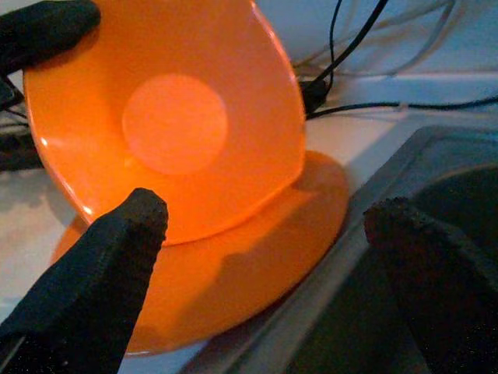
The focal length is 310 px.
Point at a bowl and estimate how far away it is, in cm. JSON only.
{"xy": [167, 117], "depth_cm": 25.6}
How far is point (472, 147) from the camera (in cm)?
26.9
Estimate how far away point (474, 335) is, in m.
0.060
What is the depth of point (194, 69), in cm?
24.7
